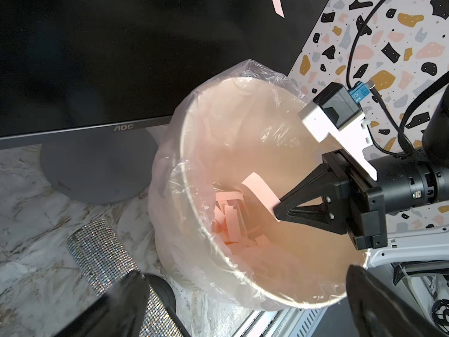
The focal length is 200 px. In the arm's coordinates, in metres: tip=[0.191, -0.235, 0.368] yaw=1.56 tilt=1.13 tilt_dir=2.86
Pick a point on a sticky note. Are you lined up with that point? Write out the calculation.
Sticky note: at (231, 217)
Going straight down, the gripper lands at: (145, 302)
Offset right in the picture: about 0.114 m
Offset up in the picture: about 0.129 m
Picture right, in the arm's axes = (cos(yaw), sin(yaw)) = (cos(1.56), sin(1.56)) = (0.011, 1.000)
Picture up, in the arm's axes = (-sin(yaw), cos(yaw)) = (-1.000, 0.011)
Move = offset right * picture right + offset up * picture up = 0.114 * (0.011, 1.000) + 0.129 * (-1.000, 0.011) = (-0.128, 0.115) m
Target = tip + move = (0.191, -0.235) + (-0.128, 0.115) = (0.063, -0.120) m
Length of the move = sqrt((-0.128)^2 + 0.115^2) = 0.172 m
Lined up (within 0.02 m)? 0.172 >= 0.02, so no
